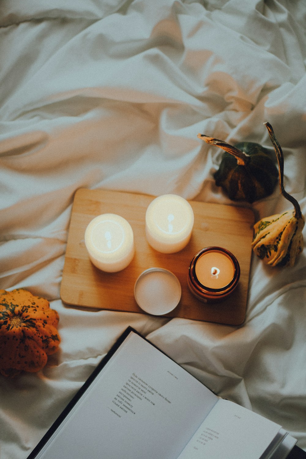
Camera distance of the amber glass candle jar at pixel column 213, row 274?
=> Around 28.2 inches.
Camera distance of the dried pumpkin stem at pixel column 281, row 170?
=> Around 24.5 inches.
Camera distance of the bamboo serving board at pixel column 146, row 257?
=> Around 30.3 inches.
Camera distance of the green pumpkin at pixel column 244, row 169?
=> Around 29.2 inches.
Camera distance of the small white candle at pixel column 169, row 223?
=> Around 28.9 inches.
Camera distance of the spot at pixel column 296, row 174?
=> Around 30.8 inches.
